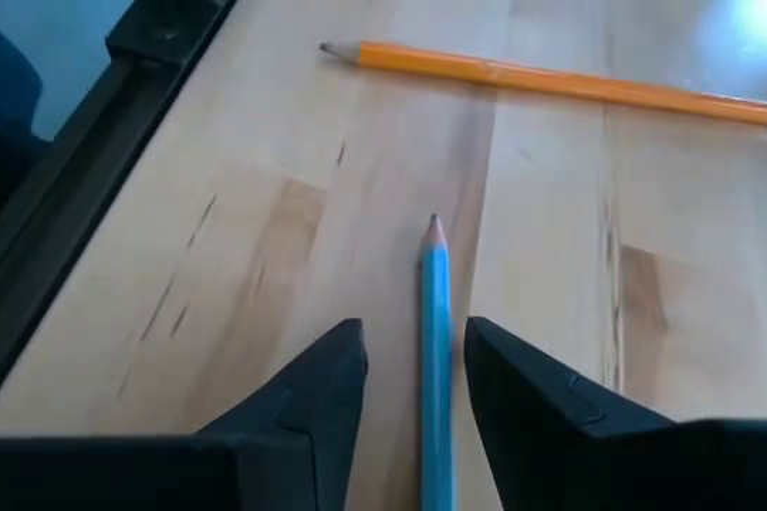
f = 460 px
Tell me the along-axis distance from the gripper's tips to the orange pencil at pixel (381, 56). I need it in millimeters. 63
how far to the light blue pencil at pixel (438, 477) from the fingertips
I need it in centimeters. 3.1
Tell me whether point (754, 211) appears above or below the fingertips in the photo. above
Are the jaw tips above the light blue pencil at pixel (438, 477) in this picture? yes
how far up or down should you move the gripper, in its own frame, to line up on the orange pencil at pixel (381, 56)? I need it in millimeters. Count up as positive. 64
